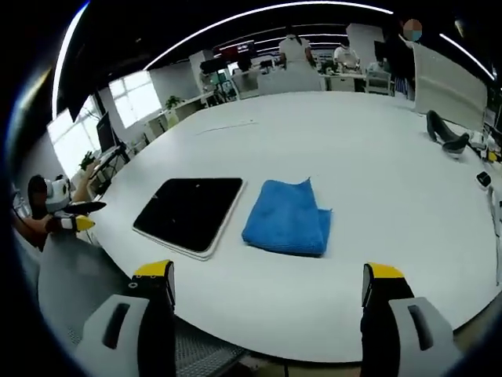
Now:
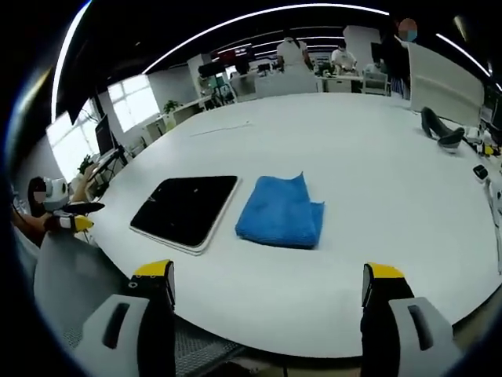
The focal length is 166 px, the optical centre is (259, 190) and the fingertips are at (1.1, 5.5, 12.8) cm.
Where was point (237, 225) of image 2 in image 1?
[243, 231]
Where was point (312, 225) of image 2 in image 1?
[320, 234]
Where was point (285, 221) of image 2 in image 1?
[292, 228]
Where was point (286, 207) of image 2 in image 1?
[293, 213]
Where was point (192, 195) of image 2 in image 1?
[196, 197]
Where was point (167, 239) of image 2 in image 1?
[172, 242]
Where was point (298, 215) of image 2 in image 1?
[305, 222]
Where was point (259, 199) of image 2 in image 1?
[265, 204]
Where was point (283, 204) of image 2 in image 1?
[290, 209]
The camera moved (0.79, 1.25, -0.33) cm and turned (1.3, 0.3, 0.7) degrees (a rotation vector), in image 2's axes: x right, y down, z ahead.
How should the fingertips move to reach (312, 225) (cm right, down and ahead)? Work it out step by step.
In image 1: (320, 234)
Lens distortion: too large to triangulate
Depth ≈ 18.2 cm
Right of the camera ≈ 6.1 cm
Down from the camera ≈ 4.1 cm
From the fingertips = (right, down, depth) - fingertips = (6.1, 4.1, 18.2) - (1.1, 5.5, 12.8) = (5.0, -1.4, 5.4) cm
Is that point where the fingertips would close? no
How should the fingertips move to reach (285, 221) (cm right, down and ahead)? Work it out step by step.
In image 1: (292, 228)
Lens distortion: small
Corrected for the turn = (292, 228) rotated by (-1.3, -0.3, -0.7) degrees = (292, 232)
Shift in y = 232 - 221 = 11 px
Pixels from centre = 232 - 190 = 42 px
Depth = (focal length × move down - pixels from centre × move ahead) / shift = (166 × 1.25 - 42 × (-0.33)) / 11 = (207.5 - (-13.86)) / 11 = 221.36 / 11 = 20.1 cm
Right of the camera ≈ 3.3 cm
Down from the camera ≈ 3.9 cm
From the fingertips = (right, down, depth) - fingertips = (3.3, 3.9, 20.1) - (1.1, 5.5, 12.8) = (2.2, -1.6, 7.3) cm
Is that point where the fingertips would close? no
